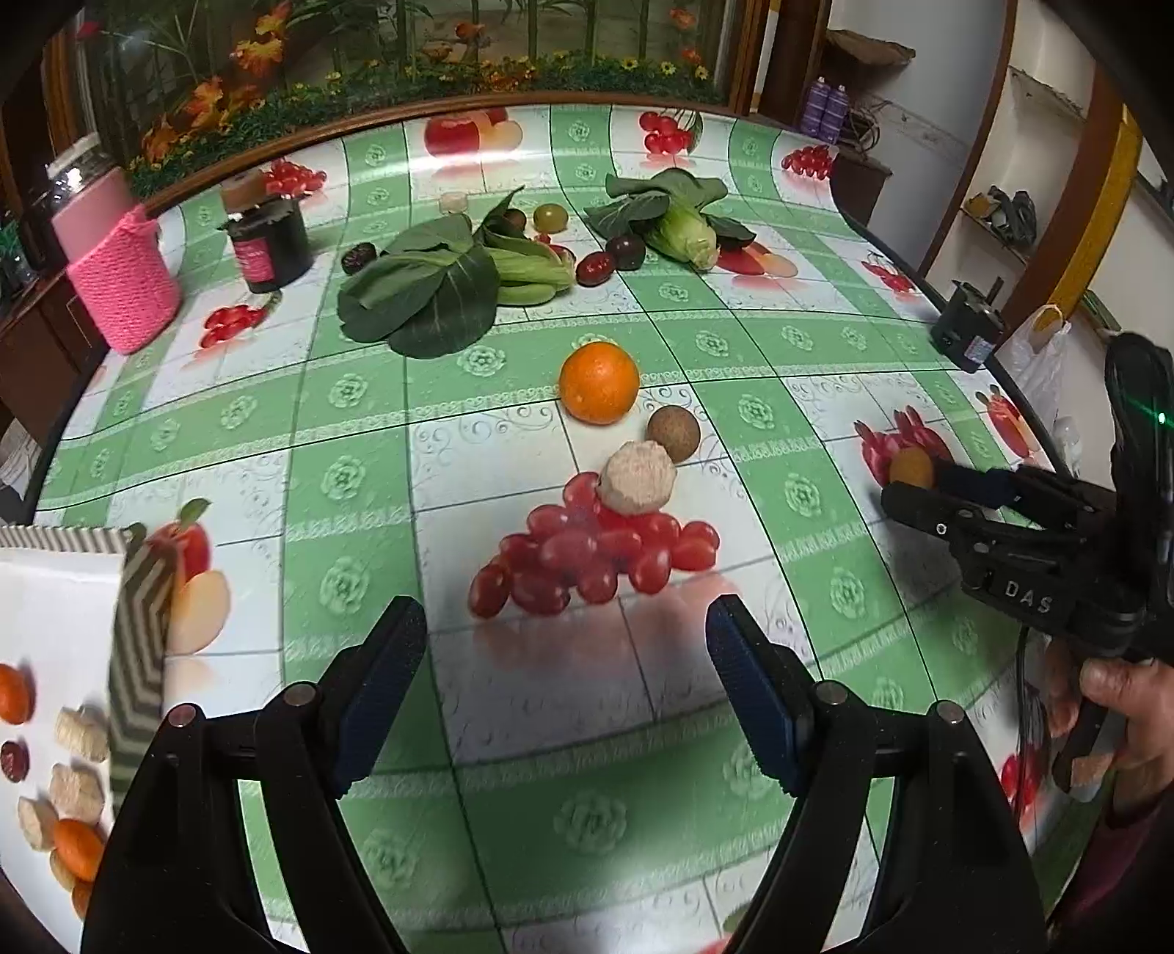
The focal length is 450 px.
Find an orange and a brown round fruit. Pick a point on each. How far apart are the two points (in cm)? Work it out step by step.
Orange: pixel (599, 382), depth ≈ 17.5 cm
Brown round fruit: pixel (673, 434), depth ≈ 17.4 cm
Gap across the image ≈ 3.6 cm
Depth gap = 17.5 − 17.4 = 0.1 cm
Total distance = √(gap across the image² + depth gap²) = √(3.6² + 0.1²) = 3.6 cm
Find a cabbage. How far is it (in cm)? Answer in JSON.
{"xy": [687, 232], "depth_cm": 26.1}
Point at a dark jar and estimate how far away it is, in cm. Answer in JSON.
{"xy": [266, 246], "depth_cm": 22.8}
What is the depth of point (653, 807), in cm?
11.6
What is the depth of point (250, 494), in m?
0.168
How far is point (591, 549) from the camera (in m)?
0.165
